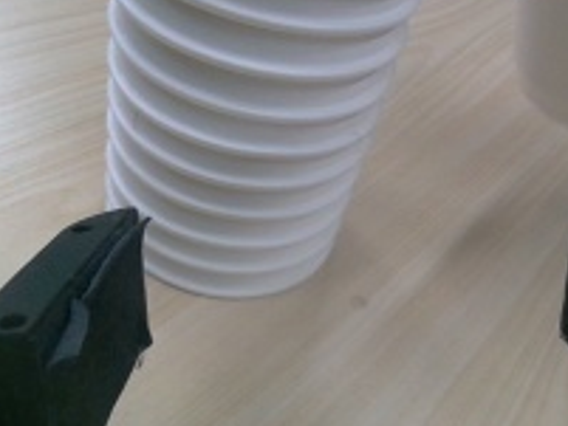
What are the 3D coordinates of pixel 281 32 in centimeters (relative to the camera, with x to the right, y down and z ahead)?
(-0.1, -4.2, 14.4)

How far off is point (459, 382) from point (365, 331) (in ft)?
0.115

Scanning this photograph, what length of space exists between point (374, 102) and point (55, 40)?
192 mm

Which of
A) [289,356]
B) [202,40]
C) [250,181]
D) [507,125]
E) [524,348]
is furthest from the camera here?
[507,125]

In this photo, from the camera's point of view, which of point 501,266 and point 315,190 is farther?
point 501,266

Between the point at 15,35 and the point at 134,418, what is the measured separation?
20.8 centimetres

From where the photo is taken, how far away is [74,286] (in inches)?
3.11

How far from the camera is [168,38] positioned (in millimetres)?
150

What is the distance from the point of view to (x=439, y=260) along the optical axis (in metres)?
0.246

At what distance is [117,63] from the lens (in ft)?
0.580

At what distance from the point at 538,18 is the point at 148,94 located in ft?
0.420

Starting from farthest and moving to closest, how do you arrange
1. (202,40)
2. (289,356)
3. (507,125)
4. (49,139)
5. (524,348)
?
(507,125) → (49,139) → (524,348) → (289,356) → (202,40)

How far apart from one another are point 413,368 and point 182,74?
12.2cm

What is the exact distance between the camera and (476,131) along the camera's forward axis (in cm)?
32.2

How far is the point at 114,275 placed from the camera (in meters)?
0.088

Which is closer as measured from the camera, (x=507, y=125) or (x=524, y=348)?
(x=524, y=348)

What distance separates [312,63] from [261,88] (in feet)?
0.048

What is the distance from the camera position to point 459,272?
0.799ft

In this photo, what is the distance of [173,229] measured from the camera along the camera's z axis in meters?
0.192

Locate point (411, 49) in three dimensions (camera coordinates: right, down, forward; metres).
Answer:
(0.078, -0.101, 0.374)

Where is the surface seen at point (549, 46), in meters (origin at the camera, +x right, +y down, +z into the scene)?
(0.088, -0.055, 0.200)

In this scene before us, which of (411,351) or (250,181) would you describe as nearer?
(250,181)

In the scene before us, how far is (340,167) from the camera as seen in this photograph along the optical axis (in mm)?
189
